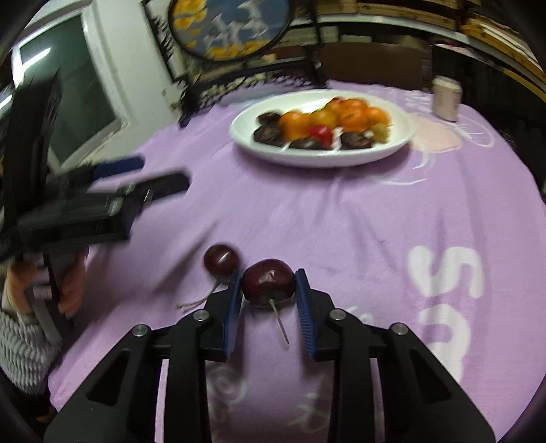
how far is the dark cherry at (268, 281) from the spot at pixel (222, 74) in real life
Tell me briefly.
About 21.4 in.
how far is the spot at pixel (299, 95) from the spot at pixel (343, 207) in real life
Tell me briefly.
About 10.9 in.
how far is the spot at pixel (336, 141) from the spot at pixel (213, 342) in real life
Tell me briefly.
About 9.9 in.
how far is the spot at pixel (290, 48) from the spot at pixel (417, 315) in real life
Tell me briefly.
About 51.2 in.
